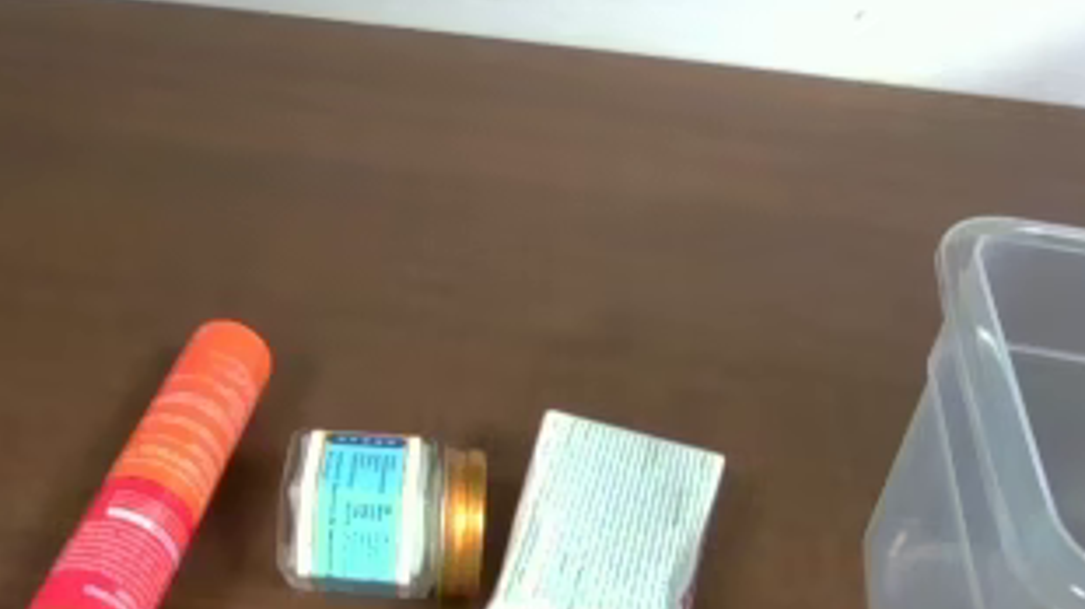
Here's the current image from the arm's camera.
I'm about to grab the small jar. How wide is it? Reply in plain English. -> The width of the small jar is 2.0 inches.
